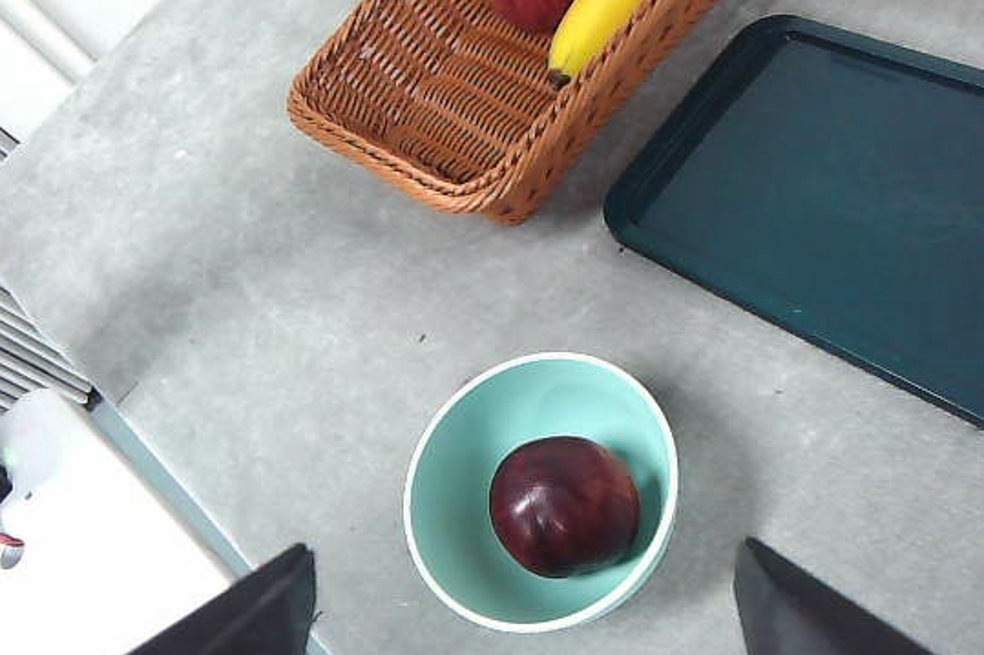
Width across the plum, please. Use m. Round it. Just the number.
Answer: 0.06
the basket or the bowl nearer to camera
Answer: bowl
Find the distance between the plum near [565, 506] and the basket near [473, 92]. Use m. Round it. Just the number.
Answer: 0.31
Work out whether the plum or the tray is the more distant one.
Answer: tray
